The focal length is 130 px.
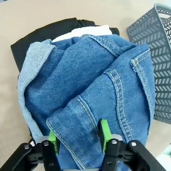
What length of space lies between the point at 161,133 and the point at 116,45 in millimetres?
389

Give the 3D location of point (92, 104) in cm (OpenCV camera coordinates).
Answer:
(0.7, 1.9, 12.5)

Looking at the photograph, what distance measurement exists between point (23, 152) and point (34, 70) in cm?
7.6

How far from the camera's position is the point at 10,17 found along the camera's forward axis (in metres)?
0.23

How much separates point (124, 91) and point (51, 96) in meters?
0.08

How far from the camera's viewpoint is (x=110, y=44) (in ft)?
0.47

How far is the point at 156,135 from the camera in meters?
0.37

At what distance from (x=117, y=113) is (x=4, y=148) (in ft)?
0.80

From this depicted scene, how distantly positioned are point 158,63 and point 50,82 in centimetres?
25.4

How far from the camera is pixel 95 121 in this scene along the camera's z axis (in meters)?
0.12

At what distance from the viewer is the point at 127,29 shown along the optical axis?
12.92 inches

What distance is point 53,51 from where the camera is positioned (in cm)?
12.4

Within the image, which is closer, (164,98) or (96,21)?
(164,98)

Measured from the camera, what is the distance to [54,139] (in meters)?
0.10

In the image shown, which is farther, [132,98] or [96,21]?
[96,21]

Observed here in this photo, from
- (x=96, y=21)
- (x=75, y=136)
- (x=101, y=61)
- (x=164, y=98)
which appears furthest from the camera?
(x=96, y=21)

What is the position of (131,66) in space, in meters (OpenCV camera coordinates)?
(0.055, -0.022, 0.145)

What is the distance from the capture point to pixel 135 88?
0.494ft

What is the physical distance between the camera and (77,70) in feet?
0.42

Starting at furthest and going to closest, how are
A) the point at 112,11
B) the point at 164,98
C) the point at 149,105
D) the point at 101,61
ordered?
the point at 112,11
the point at 164,98
the point at 149,105
the point at 101,61

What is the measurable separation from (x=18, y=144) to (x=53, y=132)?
6.94 inches

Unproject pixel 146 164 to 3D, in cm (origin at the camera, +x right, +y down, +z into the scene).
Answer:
(4.4, 5.5, 7.2)

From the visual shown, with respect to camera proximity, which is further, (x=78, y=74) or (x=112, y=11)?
(x=112, y=11)
